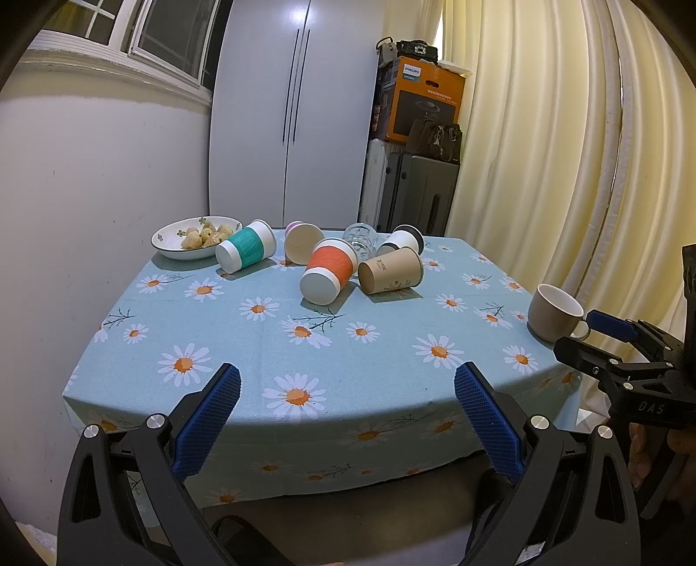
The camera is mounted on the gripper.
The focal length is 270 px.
the orange-banded cup near (332, 264) physical width: 63 mm
the white wardrobe near (298, 65) to the orange-banded cup near (332, 264) dist: 1574 mm
